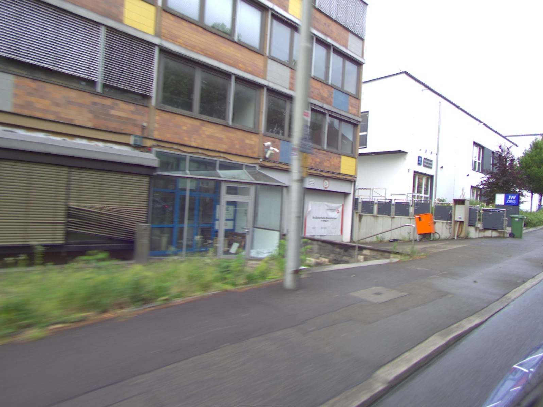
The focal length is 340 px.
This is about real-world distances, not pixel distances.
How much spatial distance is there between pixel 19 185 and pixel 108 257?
129 inches

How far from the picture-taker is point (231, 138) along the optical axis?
13.4 metres

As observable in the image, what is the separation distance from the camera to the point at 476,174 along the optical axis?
33560 mm

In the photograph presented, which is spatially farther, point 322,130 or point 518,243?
point 322,130

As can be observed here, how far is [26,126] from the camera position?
28.9 feet

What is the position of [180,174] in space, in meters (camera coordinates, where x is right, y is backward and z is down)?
(-3.15, -11.44, -0.97)

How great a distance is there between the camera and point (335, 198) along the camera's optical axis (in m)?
19.2

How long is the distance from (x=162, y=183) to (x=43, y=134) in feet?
12.0

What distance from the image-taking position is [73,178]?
29.9 feet

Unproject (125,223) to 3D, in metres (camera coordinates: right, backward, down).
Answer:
(-4.51, -10.15, 0.59)

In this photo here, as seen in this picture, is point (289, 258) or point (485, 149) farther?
point (485, 149)

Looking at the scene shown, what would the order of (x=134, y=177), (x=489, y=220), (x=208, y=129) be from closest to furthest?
1. (x=134, y=177)
2. (x=208, y=129)
3. (x=489, y=220)

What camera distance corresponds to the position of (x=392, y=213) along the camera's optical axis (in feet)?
59.4

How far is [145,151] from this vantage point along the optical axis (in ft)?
36.5

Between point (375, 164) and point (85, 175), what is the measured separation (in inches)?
834

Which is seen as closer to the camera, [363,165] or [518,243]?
[518,243]

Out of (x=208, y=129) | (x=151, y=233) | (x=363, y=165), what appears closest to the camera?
(x=151, y=233)

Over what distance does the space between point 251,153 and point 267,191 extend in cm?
221

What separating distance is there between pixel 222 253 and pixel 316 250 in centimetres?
388

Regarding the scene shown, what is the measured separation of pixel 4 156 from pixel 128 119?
11.9ft

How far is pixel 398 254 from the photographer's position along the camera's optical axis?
31.6 feet

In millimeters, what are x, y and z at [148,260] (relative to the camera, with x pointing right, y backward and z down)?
(-4036, -10840, 1795)

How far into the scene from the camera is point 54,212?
348 inches
